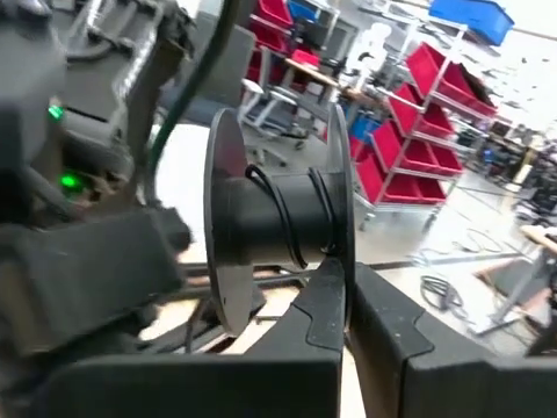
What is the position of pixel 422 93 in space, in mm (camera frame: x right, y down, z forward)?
(1125, -898, 2822)

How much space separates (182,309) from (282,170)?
3120 mm

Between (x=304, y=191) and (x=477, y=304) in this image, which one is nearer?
(x=304, y=191)

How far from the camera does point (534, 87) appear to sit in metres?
4.36

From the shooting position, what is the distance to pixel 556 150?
4.62m

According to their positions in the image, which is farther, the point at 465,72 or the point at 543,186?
the point at 543,186

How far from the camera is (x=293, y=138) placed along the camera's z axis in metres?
4.51

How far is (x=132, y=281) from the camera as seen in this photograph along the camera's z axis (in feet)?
0.42

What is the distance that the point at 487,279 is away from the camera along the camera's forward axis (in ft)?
10.38

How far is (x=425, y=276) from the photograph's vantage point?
282.7 centimetres

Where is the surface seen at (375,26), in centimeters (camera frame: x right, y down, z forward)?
(83.4, -156.6, 314.3)

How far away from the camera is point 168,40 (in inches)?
15.65

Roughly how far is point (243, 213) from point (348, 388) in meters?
0.55

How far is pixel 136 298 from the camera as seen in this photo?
12.9 centimetres

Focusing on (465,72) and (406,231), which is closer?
(465,72)

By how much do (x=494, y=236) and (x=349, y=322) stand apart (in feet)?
15.95

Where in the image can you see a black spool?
(274, 215)

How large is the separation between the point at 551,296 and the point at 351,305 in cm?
276.7
